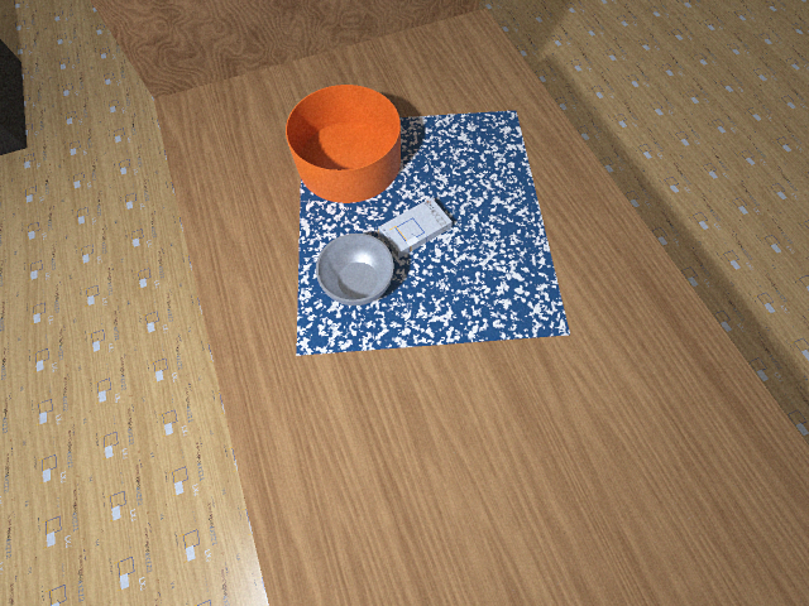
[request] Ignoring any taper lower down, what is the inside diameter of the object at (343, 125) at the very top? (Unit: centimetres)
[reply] 17.7 centimeters.
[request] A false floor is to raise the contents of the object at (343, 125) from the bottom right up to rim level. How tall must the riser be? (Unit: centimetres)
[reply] 7.6 centimeters.
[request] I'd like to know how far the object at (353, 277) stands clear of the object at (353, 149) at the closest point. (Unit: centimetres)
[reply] 9.0 centimeters.
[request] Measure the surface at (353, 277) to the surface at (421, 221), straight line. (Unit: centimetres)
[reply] 13.9 centimeters.
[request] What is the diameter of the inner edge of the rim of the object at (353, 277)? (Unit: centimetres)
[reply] 10.4 centimeters.
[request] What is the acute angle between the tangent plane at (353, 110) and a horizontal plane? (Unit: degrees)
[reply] 89 deg.
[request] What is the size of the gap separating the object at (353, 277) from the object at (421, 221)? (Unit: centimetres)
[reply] 2.1 centimeters.
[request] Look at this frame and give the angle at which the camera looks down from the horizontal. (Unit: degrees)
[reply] 67 deg.
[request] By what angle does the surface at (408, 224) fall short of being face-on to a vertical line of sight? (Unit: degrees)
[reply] 0 deg.
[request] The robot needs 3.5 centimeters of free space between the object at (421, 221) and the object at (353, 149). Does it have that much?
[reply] Yes.
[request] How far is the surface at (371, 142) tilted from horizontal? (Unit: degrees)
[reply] 0 deg.
